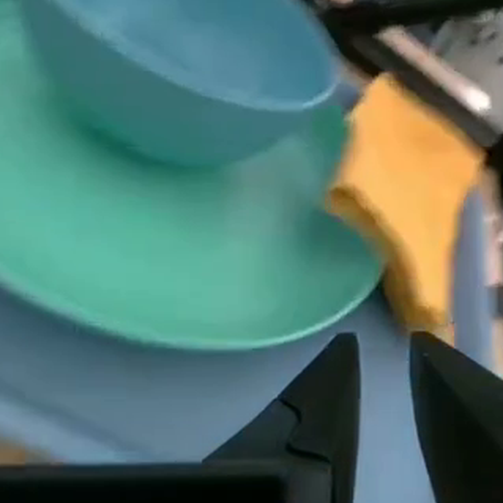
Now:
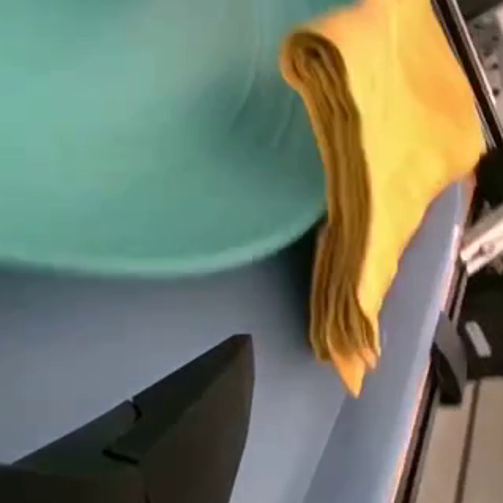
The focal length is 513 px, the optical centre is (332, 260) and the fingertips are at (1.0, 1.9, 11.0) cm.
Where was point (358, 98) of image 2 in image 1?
[375, 200]
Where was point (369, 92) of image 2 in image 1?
[380, 187]
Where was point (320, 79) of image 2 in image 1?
[349, 204]
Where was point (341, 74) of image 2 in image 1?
[360, 196]
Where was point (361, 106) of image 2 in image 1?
[379, 203]
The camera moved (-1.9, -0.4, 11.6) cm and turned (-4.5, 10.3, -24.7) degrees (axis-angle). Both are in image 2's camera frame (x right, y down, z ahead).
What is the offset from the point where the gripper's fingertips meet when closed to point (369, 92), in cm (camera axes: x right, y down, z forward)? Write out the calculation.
Match in image 1: (380, 187)
Lens distortion: small
Corrected for the turn = (380, 187) rotated by (4.5, -10.3, 24.7) degrees = (325, 154)
Disparity in y = 154 − 92 = 62 px
Pixels from centre = 154 − 260 = -106 px
Depth = (focal length × move down − pixels from centre × move ahead) / disparity = (513 × (-0.4) − (-106) × 11.6) / 62 = (-205.2 − (-1229.6)) / 62 = 1024.4 / 62 = 16.5 cm
Right of the camera = (x − centre x) × depth / focal length = (369 − 332) × 16.5 / 513 = 1.2 cm
Down from the camera = (y − centre y) × depth / focal length = (92 − 260) × 16.5 / 513 = -5.4 cm
From the fingertips = (right, down, depth) − fingertips = (1.2, -5.4, 16.5) − (1.0, 1.9, 11.0) = (0.2, -7.3, 5.5) cm
Between the fingers? no
